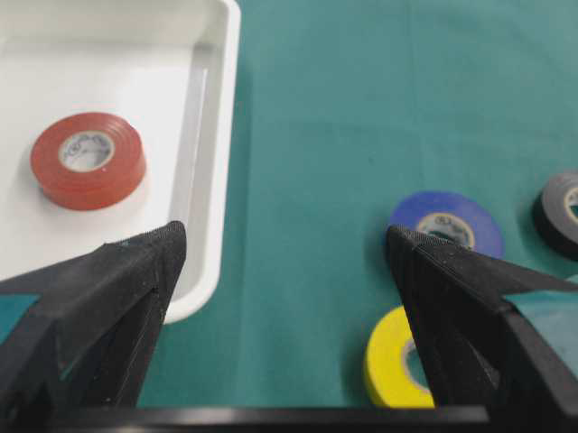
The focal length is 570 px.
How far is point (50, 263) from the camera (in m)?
0.362
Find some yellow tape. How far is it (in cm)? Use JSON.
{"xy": [390, 385], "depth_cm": 30.9}
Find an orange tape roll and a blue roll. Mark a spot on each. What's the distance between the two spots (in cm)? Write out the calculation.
Orange tape roll: pixel (87, 160), depth ≈ 40.7 cm
Blue roll: pixel (446, 216), depth ≈ 37.6 cm
Gap across the image ≈ 24.9 cm
Depth gap = 40.7 - 37.6 = 3.1 cm
Distance = √(gap across the image² + depth gap²) = √(24.9² + 3.1²) = 25.1 cm
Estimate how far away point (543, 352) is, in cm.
8.9
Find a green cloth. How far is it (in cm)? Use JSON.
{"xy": [372, 103], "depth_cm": 45.8}
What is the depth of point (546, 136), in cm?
44.6
